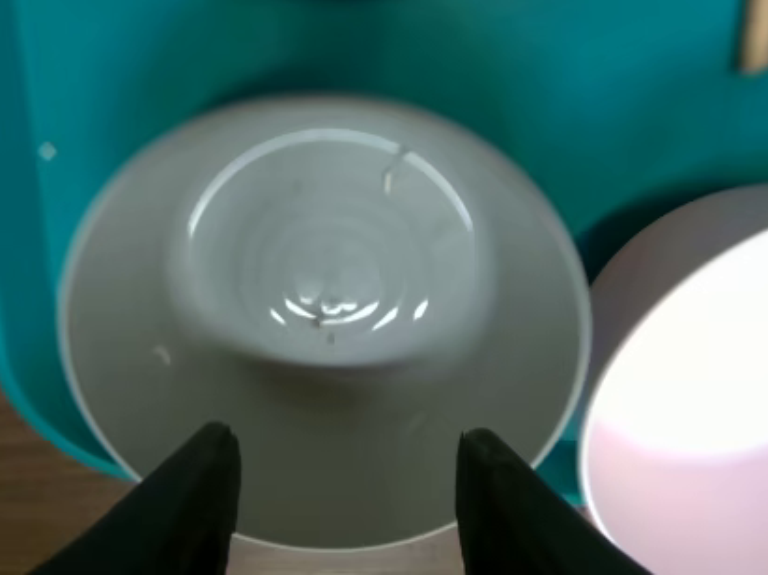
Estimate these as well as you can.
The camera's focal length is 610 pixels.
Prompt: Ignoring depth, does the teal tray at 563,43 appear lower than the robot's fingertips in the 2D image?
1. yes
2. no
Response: 2. no

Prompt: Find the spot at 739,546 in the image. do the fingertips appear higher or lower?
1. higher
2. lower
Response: 1. higher

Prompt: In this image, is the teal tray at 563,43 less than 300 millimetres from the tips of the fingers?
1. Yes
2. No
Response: 1. Yes

